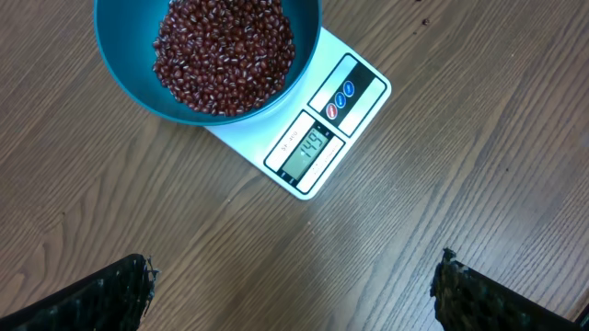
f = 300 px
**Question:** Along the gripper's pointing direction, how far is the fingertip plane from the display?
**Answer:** In the gripper's forward direction, the gap from the tips to the display measures 21.0 cm.

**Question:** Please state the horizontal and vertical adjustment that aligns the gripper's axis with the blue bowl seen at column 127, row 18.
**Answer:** To line the gripper up with the blue bowl, it should move 13.9 cm to the left and 7.4 cm up.

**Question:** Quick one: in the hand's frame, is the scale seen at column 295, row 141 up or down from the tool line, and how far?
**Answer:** In the tool frame, the vertical correction needed to align with the scale seen at column 295, row 141 is 3.7 cm down.

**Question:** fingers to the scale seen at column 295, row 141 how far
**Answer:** Measured at the fingertips, my distance to the scale is 21.2 cm.

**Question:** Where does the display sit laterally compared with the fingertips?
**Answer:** The left/right displacement of the display relative to the tool tip is 1.8 cm to the right.

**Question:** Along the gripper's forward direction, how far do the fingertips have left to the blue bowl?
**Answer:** Moving straight along its axis, the tool tip reaches the level of the blue bowl after 20.3 cm.

